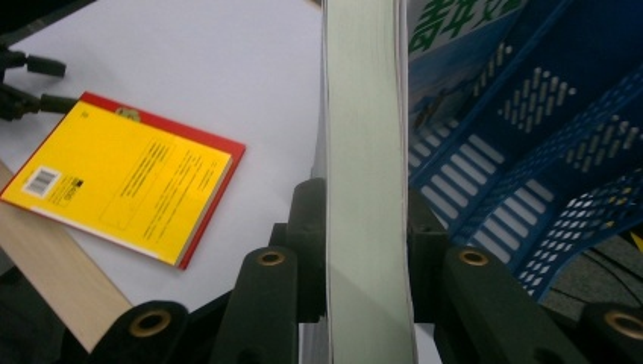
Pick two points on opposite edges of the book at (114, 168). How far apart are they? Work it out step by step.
Real span ≈ 22.6 cm
Endpoints: (45, 142), (215, 207)
Apparent span = √((215 - 45)² + (207 - 142)²) = 182 px
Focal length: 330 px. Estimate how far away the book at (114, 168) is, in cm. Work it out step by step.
Distance from the camera = focal length · real span / apparent span = 330 · 22.6 / 182 = 41.0 cm
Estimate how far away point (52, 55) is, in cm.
49.0
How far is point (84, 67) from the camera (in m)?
0.487
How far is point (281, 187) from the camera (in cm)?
43.2
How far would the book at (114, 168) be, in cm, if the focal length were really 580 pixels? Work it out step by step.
Distance from the camera = focal length · real span / apparent span = 580 · 22.6 / 182 = 72.0 cm
